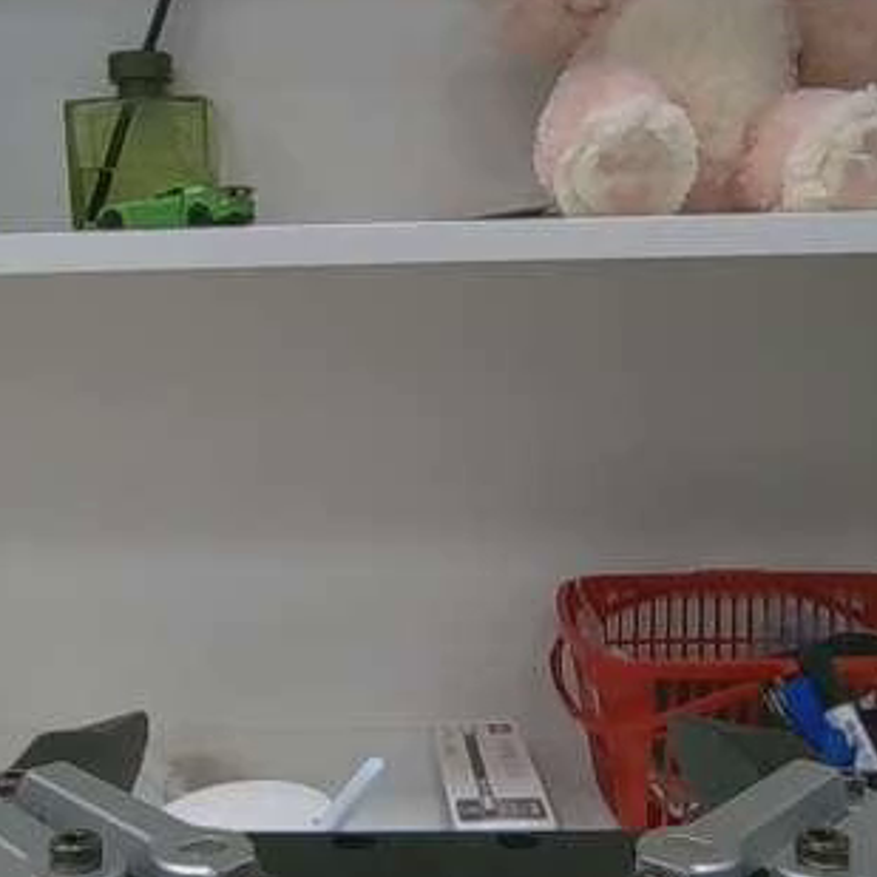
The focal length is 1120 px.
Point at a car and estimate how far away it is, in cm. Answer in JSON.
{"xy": [200, 205], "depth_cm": 54.5}
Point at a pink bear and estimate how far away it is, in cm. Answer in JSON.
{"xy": [719, 43], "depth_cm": 58.4}
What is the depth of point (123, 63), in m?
0.687
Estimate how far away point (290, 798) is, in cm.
48.6
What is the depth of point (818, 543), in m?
0.761
